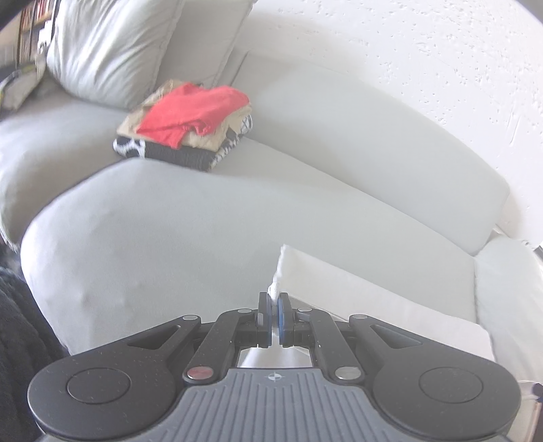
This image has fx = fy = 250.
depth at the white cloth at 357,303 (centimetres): 33
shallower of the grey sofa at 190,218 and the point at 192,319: point at 192,319
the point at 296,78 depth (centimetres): 59
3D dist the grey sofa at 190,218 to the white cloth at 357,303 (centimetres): 27
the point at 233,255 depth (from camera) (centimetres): 33
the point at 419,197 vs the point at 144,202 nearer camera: point at 144,202
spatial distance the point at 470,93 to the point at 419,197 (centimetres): 39
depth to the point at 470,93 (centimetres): 48
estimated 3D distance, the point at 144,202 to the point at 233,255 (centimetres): 17
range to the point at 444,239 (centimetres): 54
